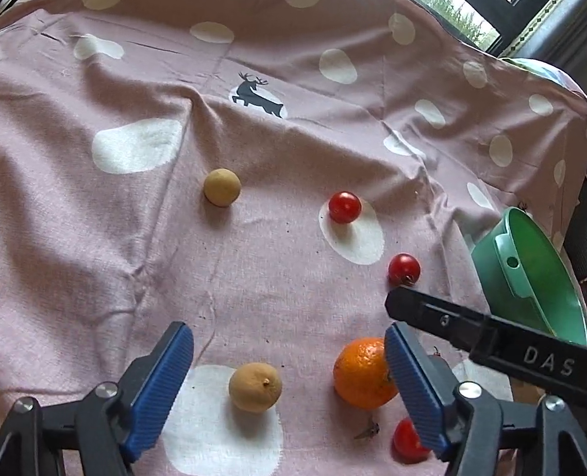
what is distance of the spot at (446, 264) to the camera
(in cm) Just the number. 26.9
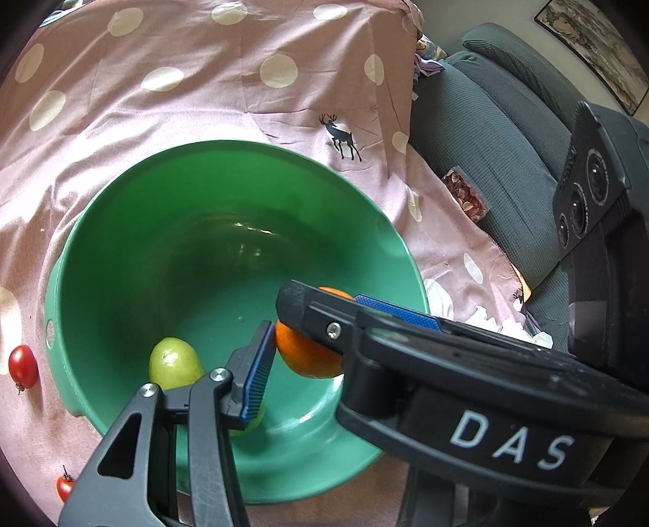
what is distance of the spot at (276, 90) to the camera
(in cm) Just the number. 33.6
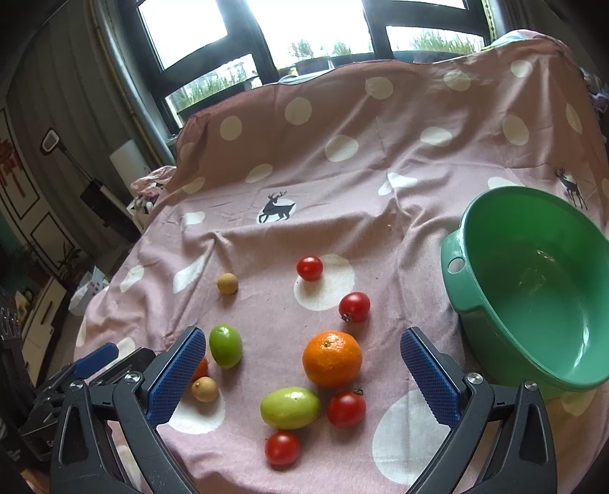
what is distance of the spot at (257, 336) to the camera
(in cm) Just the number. 23.2
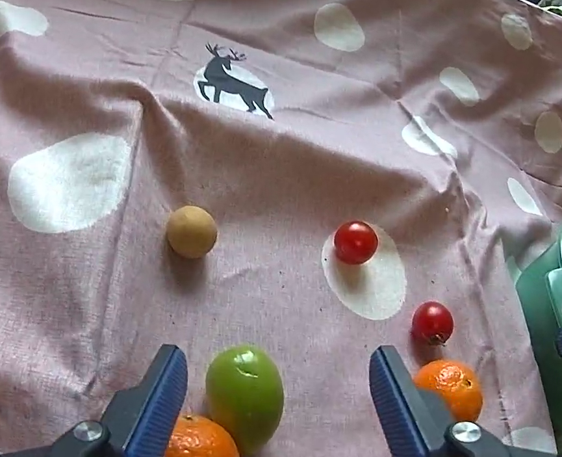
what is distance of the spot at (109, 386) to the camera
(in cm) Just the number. 13.3
